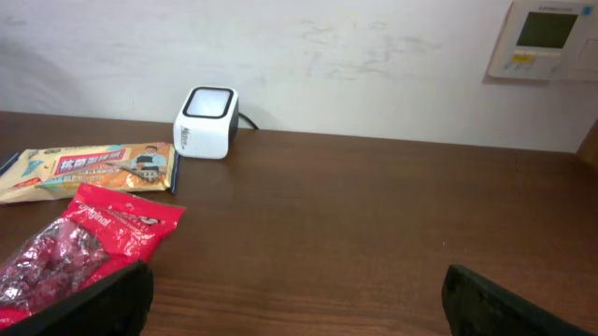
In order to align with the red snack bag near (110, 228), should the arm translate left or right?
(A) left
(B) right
(A)
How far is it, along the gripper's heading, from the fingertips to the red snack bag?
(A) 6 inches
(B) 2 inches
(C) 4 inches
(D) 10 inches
(A)
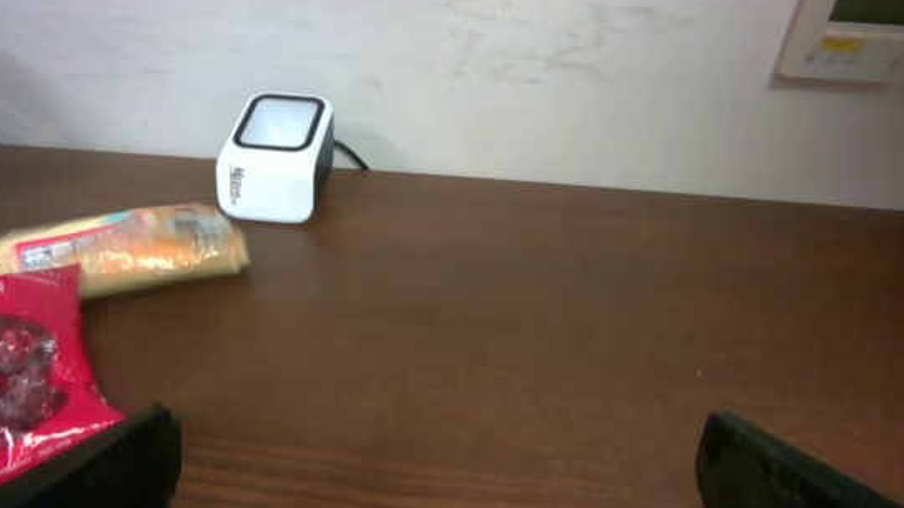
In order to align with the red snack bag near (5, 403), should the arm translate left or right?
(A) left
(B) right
(A)
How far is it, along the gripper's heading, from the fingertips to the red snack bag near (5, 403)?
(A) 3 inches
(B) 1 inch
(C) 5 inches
(C)
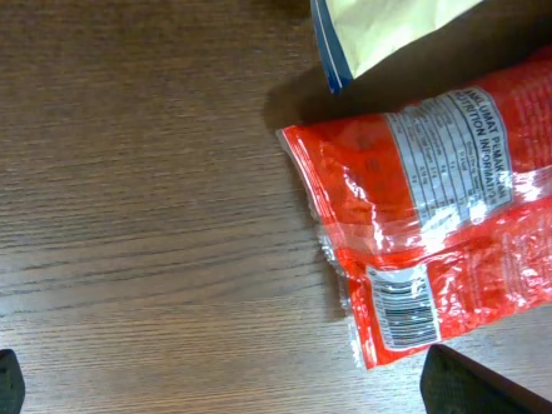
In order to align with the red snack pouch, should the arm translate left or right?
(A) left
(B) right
(B)
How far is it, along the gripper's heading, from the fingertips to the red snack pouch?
2 inches
